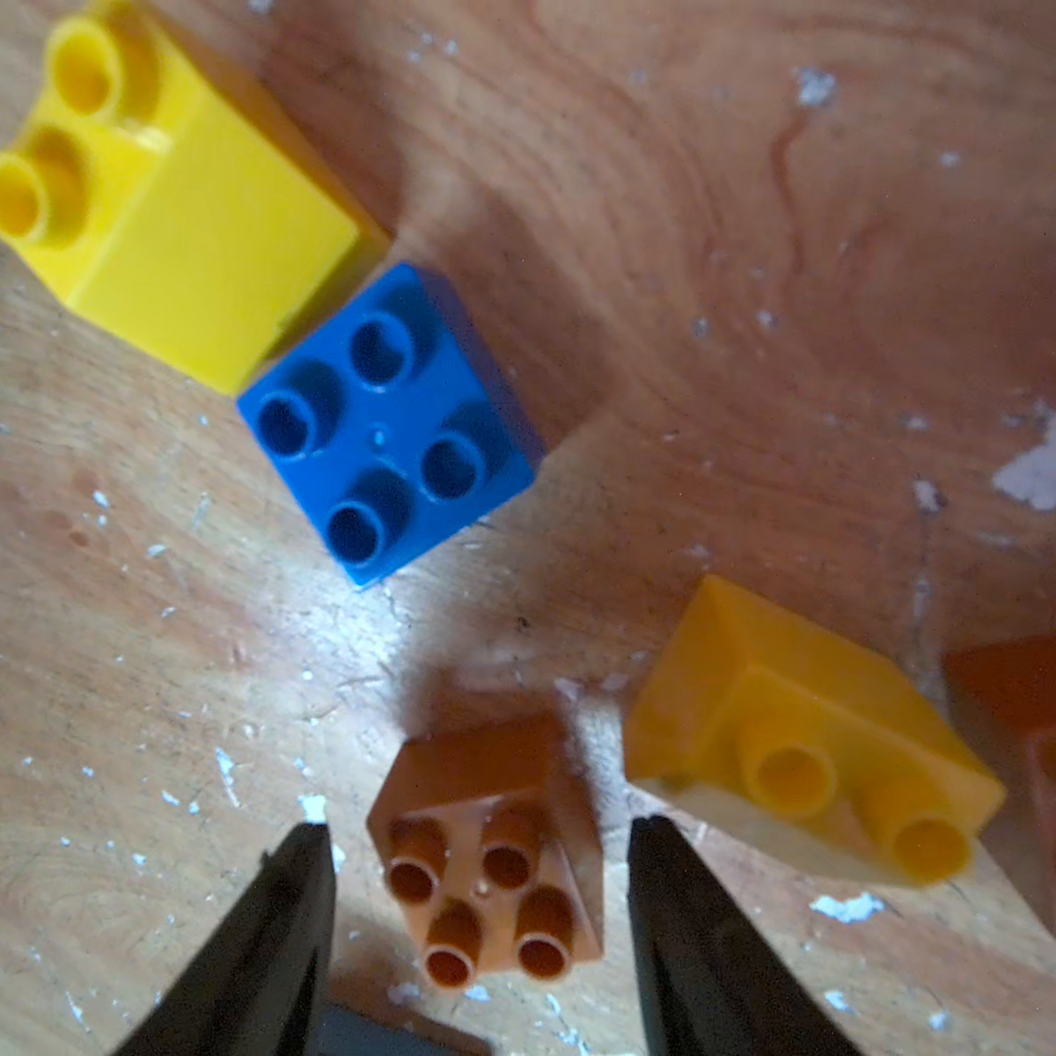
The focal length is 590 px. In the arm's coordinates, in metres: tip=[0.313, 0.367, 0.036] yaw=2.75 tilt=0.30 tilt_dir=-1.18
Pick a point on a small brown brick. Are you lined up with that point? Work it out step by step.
Small brown brick: at (492, 851)
Where the gripper would land: (483, 851)
Gap right in the picture: about 0.002 m
Gap up in the picture: about 0.002 m
Picture right, in the arm's axes = (cos(yaw), sin(yaw)) = (cos(2.75), sin(2.75)) = (-0.924, 0.382)
Picture up, in the arm's axes = (-sin(yaw), cos(yaw)) = (-0.382, -0.924)
Move = gap right * picture right + gap up * picture up = 0.002 * (-0.924, 0.382) + 0.002 * (-0.382, -0.924) = (-0.003, -0.001) m
Goal = tip + move = (0.313, 0.367) + (-0.003, -0.001) = (0.310, 0.366) m
Distance to move = sqrt((-0.003)^2 + (-0.001)^2) = 0.003 m
Lined up (within 0.02 m)? 0.003 < 0.02, so yes
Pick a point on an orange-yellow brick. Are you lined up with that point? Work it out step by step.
Orange-yellow brick: at (805, 759)
Where the gripper would land: (483, 851)
Gap right in the picture: about 0.041 m
Gap up in the picture: about 0.030 m
Picture right, in the arm's axes = (cos(yaw), sin(yaw)) = (cos(2.75), sin(2.75)) = (-0.924, 0.382)
Picture up, in the arm's axes = (-sin(yaw), cos(yaw)) = (-0.382, -0.924)
Move = gap right * picture right + gap up * picture up = 0.041 * (-0.924, 0.382) + 0.030 * (-0.382, -0.924) = (-0.049, -0.012) m
Goal = tip + move = (0.313, 0.367) + (-0.049, -0.012) = (0.264, 0.355) m
Distance to move = sqrt((-0.049)^2 + (-0.012)^2) = 0.050 m
Lined up (within 0.02 m)? 0.050 >= 0.02, so no
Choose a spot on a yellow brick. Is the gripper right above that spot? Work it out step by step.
Yellow brick: at (166, 200)
Where the gripper would land: (483, 851)
Gap right in the picture: about -0.038 m
Gap up in the picture: about 0.088 m
Picture right, in the arm's axes = (cos(yaw), sin(yaw)) = (cos(2.75), sin(2.75)) = (-0.924, 0.382)
Picture up, in the arm's axes = (-sin(yaw), cos(yaw)) = (-0.382, -0.924)
Move = gap right * picture right + gap up * picture up = -0.038 * (-0.924, 0.382) + 0.088 * (-0.382, -0.924) = (0.001, -0.096) m
Goal = tip + move = (0.313, 0.367) + (0.001, -0.096) = (0.314, 0.271) m
Distance to move = sqrt(0.001^2 + (-0.096)^2) = 0.096 m
Lined up (within 0.02 m)? 0.096 >= 0.02, so no
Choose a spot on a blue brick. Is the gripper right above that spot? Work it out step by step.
Blue brick: at (389, 426)
Where the gripper would land: (483, 851)
Gap right in the picture: about -0.012 m
Gap up in the picture: about 0.063 m
Picture right, in the arm's axes = (cos(yaw), sin(yaw)) = (cos(2.75), sin(2.75)) = (-0.924, 0.382)
Picture up, in the arm's axes = (-sin(yaw), cos(yaw)) = (-0.382, -0.924)
Move = gap right * picture right + gap up * picture up = -0.012 * (-0.924, 0.382) + 0.063 * (-0.382, -0.924) = (-0.013, -0.063) m
Goal = tip + move = (0.313, 0.367) + (-0.013, -0.063) = (0.300, 0.304) m
Distance to move = sqrt((-0.013)^2 + (-0.063)^2) = 0.064 m
Lined up (within 0.02 m)? 0.064 >= 0.02, so no
